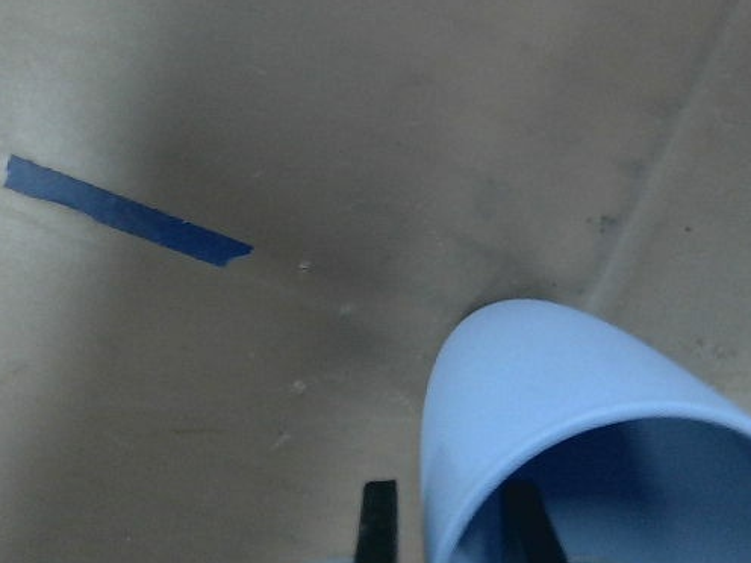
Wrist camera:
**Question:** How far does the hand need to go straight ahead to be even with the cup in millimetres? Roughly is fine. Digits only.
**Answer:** 24

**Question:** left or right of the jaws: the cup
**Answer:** right

